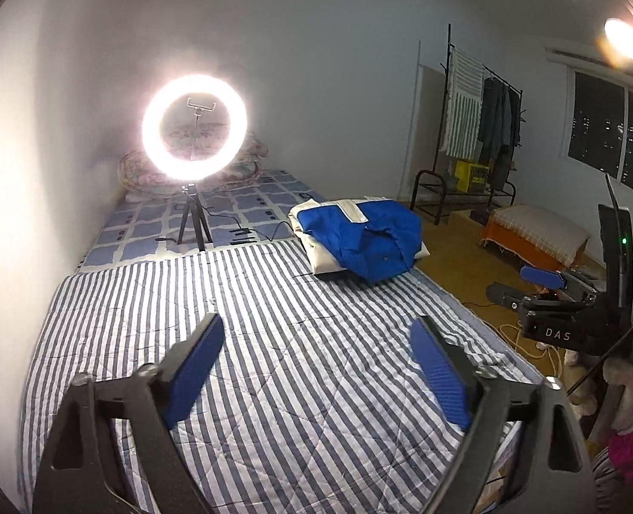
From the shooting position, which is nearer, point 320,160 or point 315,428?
point 315,428

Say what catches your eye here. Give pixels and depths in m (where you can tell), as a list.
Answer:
- tripod [194, 130]
- blue-and-white striped bed [271, 361]: 0.421 m

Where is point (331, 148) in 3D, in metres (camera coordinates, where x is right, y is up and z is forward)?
(0.118, 0.850, 1.945)

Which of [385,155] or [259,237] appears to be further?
[385,155]

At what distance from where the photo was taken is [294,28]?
1305 mm

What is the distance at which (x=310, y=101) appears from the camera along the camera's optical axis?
1.666 meters

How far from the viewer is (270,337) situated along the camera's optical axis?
471 mm

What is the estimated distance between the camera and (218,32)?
109.8 cm

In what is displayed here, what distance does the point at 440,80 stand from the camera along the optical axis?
2.022 m

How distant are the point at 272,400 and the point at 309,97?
1.879 metres

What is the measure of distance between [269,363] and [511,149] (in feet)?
9.657

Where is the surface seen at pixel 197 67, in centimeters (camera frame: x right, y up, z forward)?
(-72.4, 114.7, 117.1)

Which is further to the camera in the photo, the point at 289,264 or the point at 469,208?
the point at 469,208

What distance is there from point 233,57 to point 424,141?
193.1 centimetres

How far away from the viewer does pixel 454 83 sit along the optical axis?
5.291 ft

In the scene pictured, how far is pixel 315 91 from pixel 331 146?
0.467 meters

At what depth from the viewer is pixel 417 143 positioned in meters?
2.287

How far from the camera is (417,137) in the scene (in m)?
2.254
